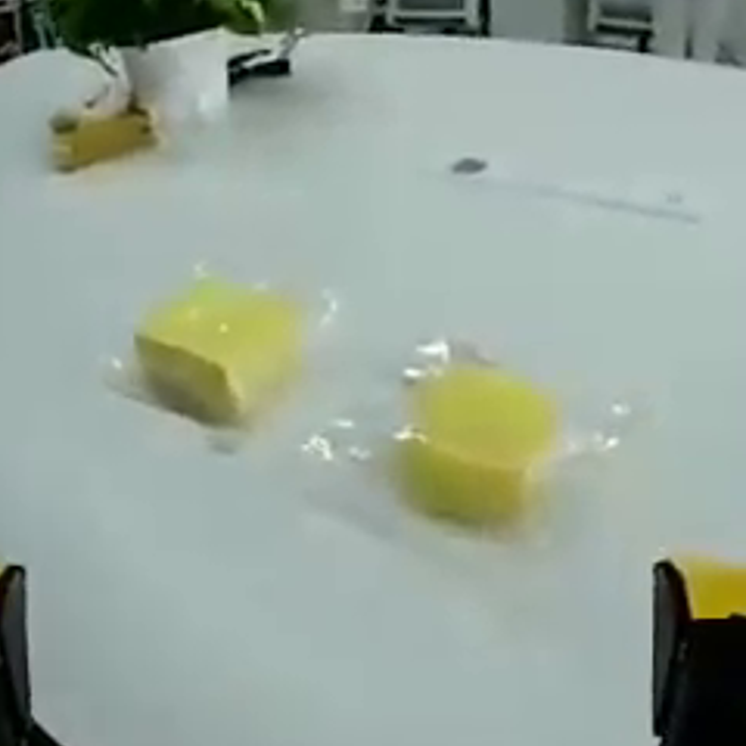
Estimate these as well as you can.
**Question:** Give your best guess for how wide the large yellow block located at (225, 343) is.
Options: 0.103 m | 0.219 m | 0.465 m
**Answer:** 0.103 m

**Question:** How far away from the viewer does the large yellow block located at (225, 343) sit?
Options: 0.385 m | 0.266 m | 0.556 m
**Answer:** 0.385 m

